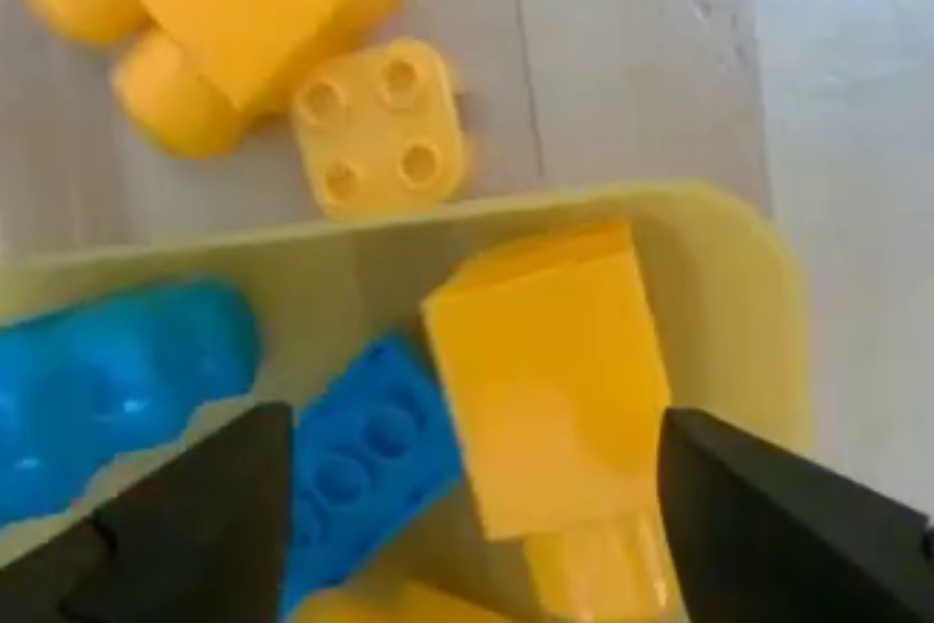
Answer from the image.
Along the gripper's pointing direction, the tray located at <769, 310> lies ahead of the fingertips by 78 mm.
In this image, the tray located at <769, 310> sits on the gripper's right.
